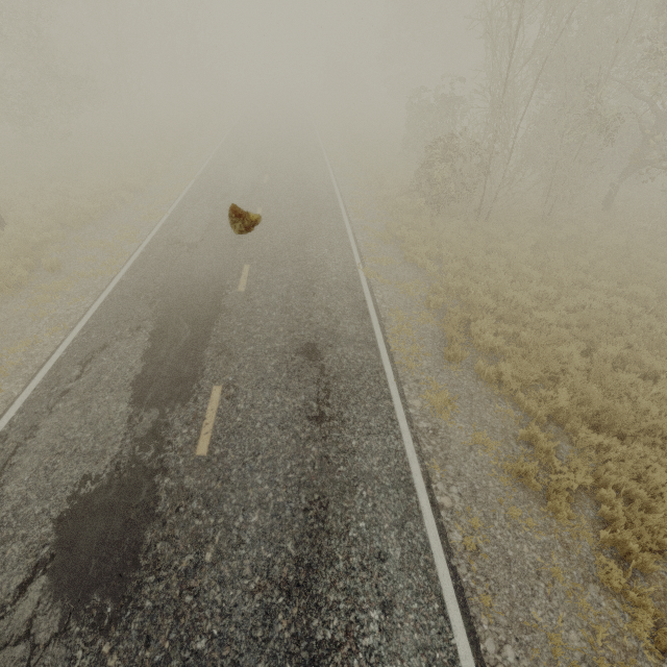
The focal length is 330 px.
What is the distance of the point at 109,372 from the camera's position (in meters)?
6.89

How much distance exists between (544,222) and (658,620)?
48.5ft

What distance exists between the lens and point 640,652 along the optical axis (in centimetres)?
422

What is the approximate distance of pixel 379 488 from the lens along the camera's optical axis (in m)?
5.41

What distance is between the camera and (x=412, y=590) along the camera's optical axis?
441cm

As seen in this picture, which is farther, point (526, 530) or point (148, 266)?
point (148, 266)

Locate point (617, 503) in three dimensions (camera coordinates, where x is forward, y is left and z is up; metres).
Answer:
(5.47, -4.66, -2.79)

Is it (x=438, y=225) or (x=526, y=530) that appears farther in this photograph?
(x=438, y=225)

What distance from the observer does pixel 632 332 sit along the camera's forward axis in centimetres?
932

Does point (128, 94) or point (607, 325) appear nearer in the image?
point (607, 325)

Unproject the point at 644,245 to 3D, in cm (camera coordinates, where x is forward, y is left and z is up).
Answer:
(1393, -1299, 368)

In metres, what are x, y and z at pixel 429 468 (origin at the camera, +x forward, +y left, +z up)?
(5.90, -1.71, -2.39)

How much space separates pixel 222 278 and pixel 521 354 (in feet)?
27.5

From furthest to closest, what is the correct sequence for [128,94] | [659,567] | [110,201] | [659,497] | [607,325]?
[128,94] → [110,201] → [607,325] → [659,497] → [659,567]

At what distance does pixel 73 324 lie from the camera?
27.0ft

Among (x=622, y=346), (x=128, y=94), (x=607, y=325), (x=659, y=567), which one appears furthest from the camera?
(x=128, y=94)

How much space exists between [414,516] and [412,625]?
132cm

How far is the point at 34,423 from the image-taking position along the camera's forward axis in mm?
5938

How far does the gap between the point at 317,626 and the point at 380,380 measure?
14.0 feet

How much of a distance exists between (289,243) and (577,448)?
9.93 m

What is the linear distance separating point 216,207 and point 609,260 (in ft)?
50.4

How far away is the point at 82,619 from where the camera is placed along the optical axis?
3.93 meters
